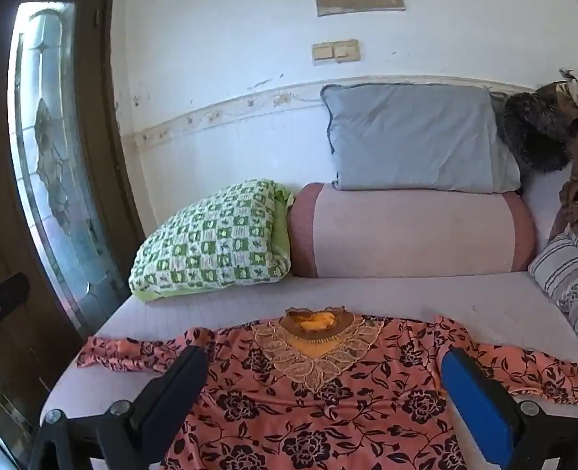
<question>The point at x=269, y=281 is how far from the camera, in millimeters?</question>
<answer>Its depth is about 774 mm.</answer>
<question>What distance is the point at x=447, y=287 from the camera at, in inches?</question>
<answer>About 23.8 in from the camera.</answer>
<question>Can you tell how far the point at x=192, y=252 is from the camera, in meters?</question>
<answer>I'd estimate 0.764 m.</answer>
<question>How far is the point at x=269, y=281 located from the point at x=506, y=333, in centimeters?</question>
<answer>Approximately 60.7 cm.</answer>
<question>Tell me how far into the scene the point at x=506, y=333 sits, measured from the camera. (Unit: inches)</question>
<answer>It's about 16.0 in away.</answer>
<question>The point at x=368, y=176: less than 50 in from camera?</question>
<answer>Yes.</answer>
